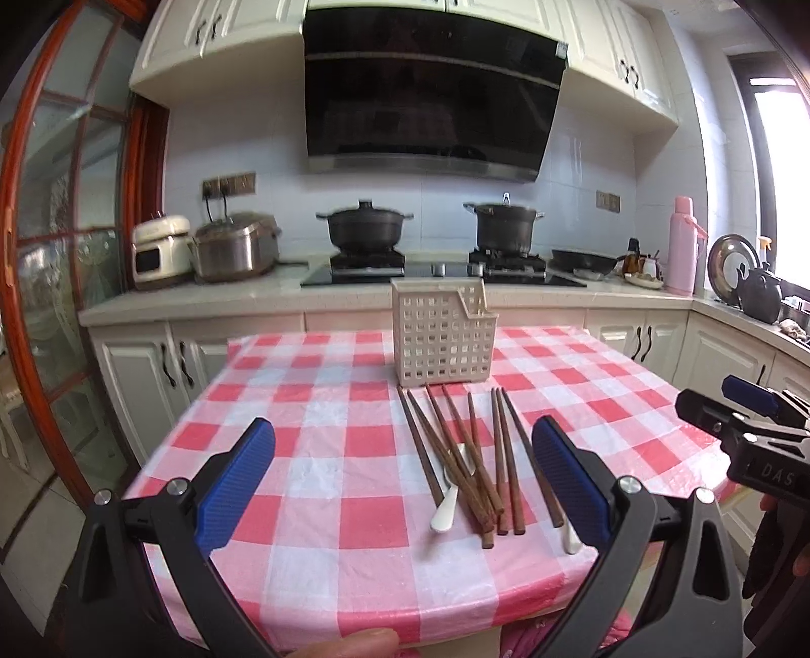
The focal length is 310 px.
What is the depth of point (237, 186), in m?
1.051
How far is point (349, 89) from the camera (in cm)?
78.8
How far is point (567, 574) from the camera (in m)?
0.162
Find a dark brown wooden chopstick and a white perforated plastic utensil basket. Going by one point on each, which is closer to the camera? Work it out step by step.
Dark brown wooden chopstick: pixel (434, 485), depth ≈ 26.9 cm
White perforated plastic utensil basket: pixel (443, 321), depth ≈ 42.7 cm
Depths: 26.9 < 42.7
Closer: dark brown wooden chopstick
